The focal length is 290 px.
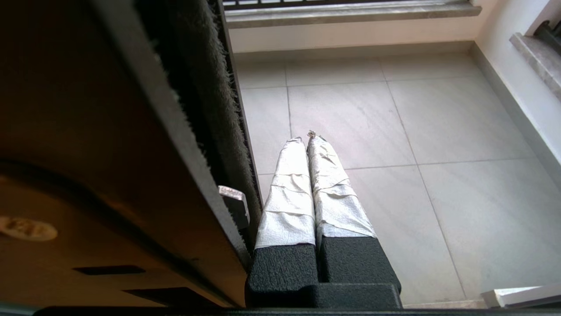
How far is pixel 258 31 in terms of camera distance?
156.8 cm

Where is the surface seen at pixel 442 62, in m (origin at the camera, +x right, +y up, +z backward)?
(0.984, 0.620, -1.708)

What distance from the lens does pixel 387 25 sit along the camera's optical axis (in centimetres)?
159.0

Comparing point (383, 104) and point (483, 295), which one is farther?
point (383, 104)

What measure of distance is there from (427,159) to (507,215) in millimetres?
393

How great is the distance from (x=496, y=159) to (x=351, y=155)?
0.694 m

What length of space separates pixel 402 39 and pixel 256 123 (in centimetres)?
102.4

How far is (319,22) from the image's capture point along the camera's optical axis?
1.543 meters

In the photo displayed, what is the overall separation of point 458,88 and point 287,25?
3.378ft

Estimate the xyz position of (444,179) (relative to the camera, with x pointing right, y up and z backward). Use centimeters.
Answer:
(75.6, -7.0, -130.0)

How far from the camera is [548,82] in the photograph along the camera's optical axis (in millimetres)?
1247

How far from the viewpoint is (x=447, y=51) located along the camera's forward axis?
1747 millimetres

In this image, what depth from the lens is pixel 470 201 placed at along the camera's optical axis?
4.065ft

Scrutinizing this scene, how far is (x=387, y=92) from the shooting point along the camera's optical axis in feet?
5.214

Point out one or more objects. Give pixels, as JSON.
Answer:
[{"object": "dark brush seal", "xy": [206, 88]}]

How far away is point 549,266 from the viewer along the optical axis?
1083 mm

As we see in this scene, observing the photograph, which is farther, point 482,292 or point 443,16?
point 443,16
